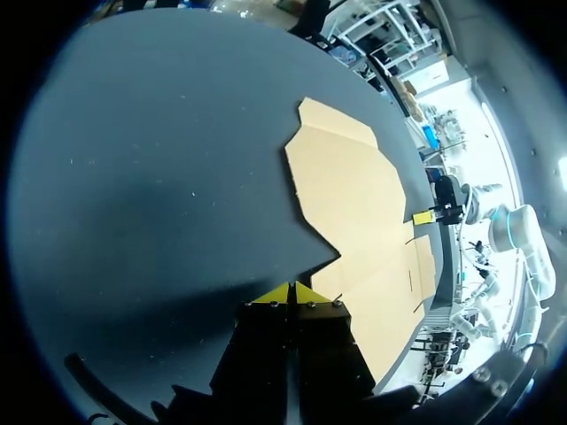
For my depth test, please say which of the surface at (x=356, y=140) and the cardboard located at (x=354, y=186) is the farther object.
The surface at (x=356, y=140).

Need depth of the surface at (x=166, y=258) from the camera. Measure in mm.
88 millimetres.

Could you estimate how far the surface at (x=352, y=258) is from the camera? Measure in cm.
18.1 centimetres.

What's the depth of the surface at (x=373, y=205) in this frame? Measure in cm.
23.2 centimetres.

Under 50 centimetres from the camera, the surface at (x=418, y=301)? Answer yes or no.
Yes.

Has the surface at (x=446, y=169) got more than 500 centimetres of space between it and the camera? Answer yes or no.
No.

